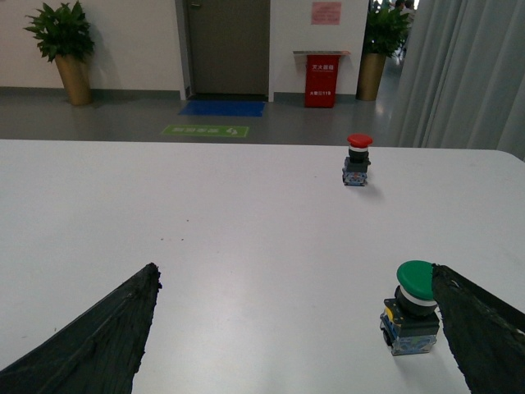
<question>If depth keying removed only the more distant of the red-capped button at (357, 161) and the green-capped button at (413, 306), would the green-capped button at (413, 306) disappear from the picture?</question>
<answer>No</answer>
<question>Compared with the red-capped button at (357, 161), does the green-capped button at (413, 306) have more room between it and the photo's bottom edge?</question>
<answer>No</answer>
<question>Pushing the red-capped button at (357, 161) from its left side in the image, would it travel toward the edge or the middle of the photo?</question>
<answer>The edge</answer>
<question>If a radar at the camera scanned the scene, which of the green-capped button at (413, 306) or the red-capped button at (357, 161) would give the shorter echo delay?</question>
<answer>The green-capped button</answer>
